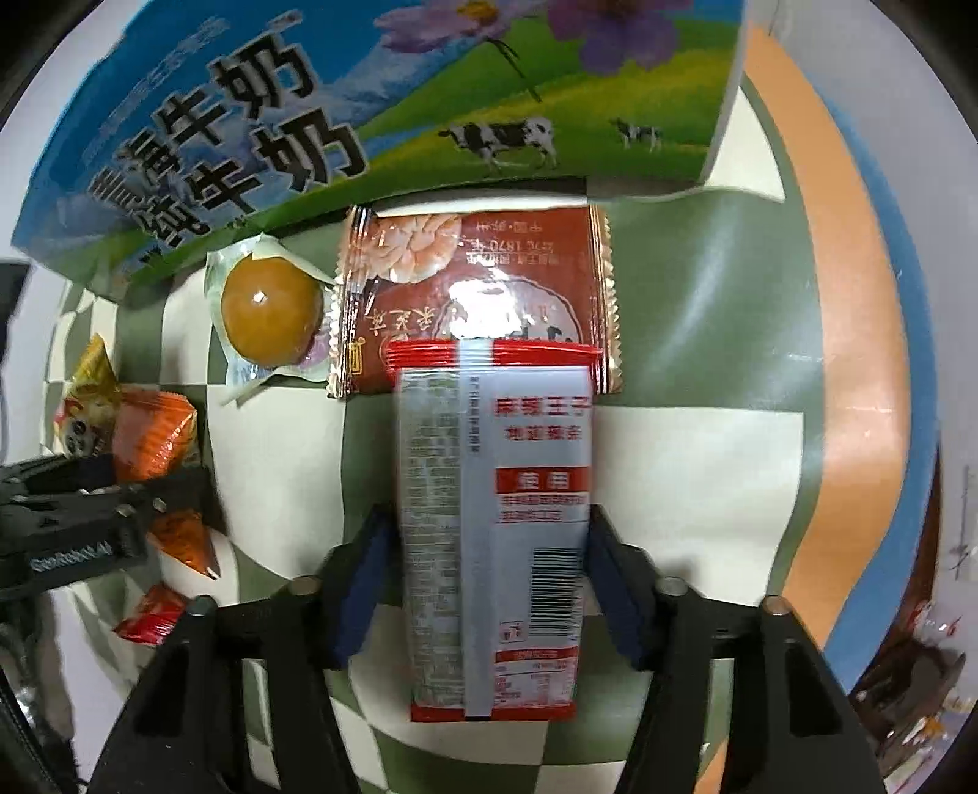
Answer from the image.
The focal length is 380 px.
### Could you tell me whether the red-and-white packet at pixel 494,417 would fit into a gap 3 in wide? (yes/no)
yes

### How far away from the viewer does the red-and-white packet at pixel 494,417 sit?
4.0 in

